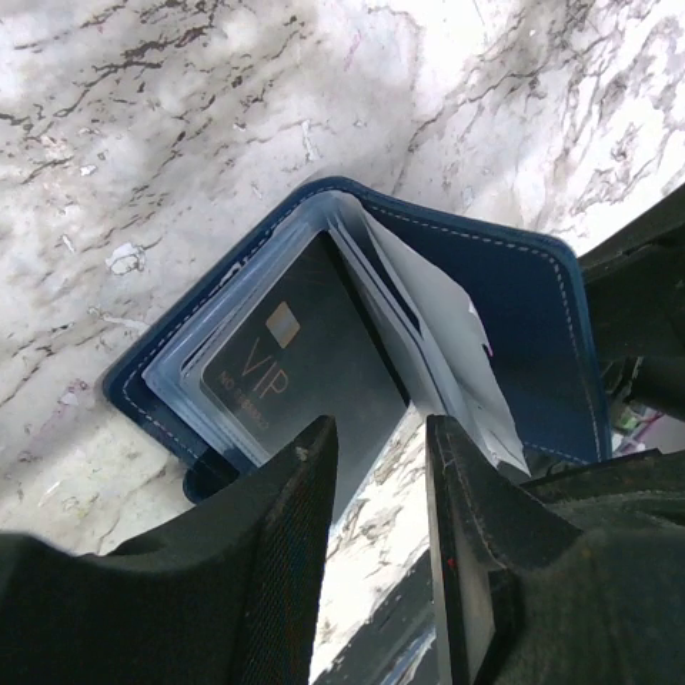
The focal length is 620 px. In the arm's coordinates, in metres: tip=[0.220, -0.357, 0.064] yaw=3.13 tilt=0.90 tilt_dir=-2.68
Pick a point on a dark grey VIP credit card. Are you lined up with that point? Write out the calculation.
Dark grey VIP credit card: at (297, 367)
Spot straight below the gripper: (264, 363)
Error right in the image ≈ 0.011 m
Error up in the image ≈ -0.007 m
Image right, in the arm's axes = (cos(yaw), sin(yaw)) = (cos(3.13), sin(3.13)) = (-1.000, 0.012)
Image up, in the arm's axes = (-sin(yaw), cos(yaw)) = (-0.012, -1.000)
Move = error right × image right + error up × image up = 0.011 × (-1.000, 0.012) + (-0.007) × (-0.012, -1.000) = (-0.011, 0.007) m
New position = tip + move = (0.220, -0.357) + (-0.011, 0.007) = (0.209, -0.350) m
Length of the move = √((-0.011)² + 0.007²) = 0.013 m
Lined up (within 0.02 m)? 0.013 < 0.02, so yes
